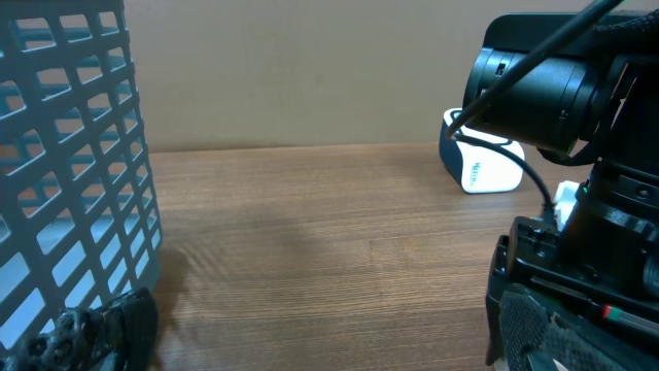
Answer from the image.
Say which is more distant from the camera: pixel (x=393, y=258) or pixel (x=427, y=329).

pixel (x=393, y=258)

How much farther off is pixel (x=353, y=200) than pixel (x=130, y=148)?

191 mm

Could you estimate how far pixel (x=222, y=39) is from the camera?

531 mm

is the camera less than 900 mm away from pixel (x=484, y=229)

yes

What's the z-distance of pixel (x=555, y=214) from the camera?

274 mm

